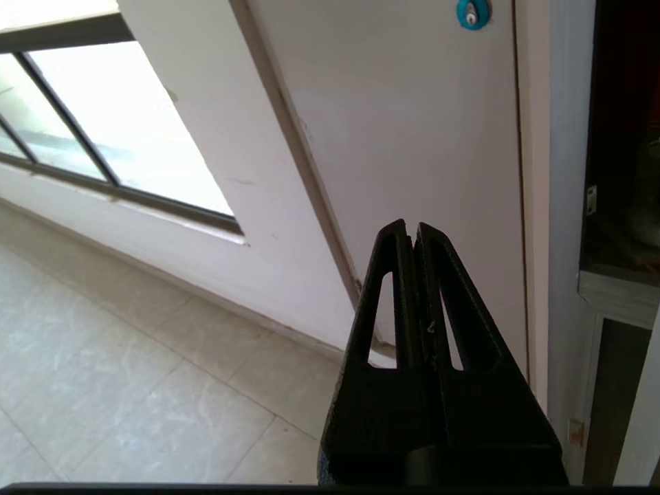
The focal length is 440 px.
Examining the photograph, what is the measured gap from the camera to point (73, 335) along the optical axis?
244.8cm

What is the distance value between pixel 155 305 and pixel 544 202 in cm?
214.9

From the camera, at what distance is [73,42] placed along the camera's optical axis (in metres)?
1.51

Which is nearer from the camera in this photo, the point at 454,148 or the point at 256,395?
the point at 454,148

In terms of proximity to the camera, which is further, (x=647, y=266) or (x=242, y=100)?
(x=242, y=100)

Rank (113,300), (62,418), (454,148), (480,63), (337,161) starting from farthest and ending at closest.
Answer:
(113,300)
(62,418)
(337,161)
(454,148)
(480,63)

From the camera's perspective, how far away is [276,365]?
184.5 centimetres

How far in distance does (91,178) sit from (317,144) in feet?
6.08

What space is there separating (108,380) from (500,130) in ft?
6.68

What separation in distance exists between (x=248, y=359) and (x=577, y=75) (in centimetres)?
174.5

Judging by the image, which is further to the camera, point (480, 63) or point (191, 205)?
point (191, 205)

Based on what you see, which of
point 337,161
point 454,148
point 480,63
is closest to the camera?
point 480,63

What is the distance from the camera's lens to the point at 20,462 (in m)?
1.91

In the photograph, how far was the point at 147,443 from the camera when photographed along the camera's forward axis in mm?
1772

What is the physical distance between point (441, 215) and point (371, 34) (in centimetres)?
38.3

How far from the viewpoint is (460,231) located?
3.064 ft

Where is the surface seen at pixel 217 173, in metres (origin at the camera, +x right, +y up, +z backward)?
(-0.328, 0.221, -1.373)

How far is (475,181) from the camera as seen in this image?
0.82 meters

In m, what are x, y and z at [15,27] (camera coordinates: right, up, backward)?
(-1.110, 0.783, -1.704)

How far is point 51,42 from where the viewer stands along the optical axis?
1.62 meters

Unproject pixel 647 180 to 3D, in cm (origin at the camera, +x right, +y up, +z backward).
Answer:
(37.2, 7.9, -48.5)

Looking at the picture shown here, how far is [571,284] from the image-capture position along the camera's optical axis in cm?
55.4

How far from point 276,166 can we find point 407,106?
1.445ft
